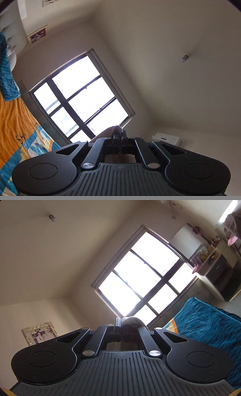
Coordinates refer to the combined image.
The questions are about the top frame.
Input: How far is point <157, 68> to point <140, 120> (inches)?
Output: 61.2
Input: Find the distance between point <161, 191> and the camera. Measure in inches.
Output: 1.6
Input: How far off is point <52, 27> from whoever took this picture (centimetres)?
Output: 152.0
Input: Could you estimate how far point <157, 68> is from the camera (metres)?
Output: 1.990
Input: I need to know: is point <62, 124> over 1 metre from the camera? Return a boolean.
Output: True
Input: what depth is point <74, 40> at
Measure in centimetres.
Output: 208.4
